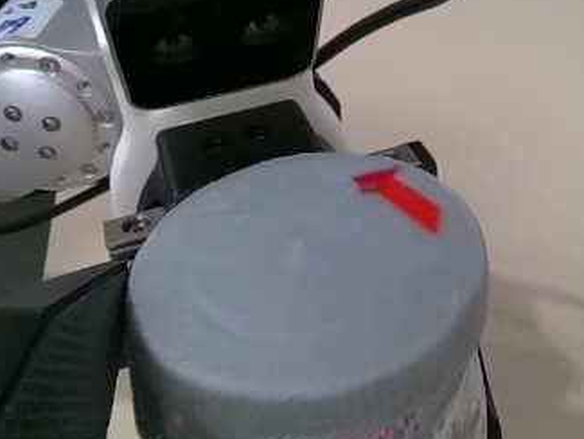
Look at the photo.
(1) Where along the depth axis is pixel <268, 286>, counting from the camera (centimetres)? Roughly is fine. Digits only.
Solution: 9
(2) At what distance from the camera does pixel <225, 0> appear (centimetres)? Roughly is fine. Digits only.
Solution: 12
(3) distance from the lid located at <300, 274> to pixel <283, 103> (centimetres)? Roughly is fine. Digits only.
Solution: 8
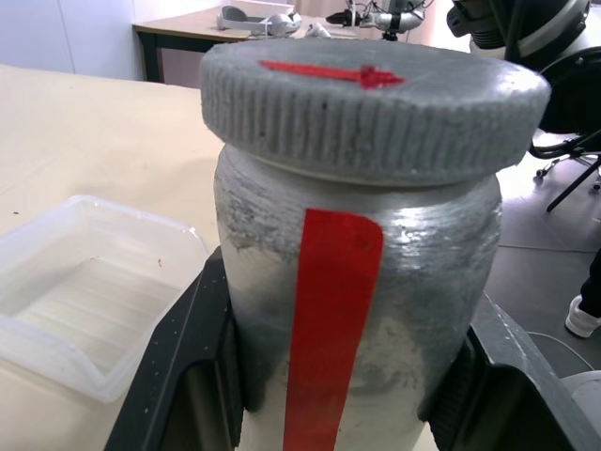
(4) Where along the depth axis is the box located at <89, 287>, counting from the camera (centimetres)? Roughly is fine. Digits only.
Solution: 27
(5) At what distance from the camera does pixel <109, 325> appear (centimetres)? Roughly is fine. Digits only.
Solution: 25
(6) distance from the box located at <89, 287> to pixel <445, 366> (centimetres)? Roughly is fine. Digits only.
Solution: 28
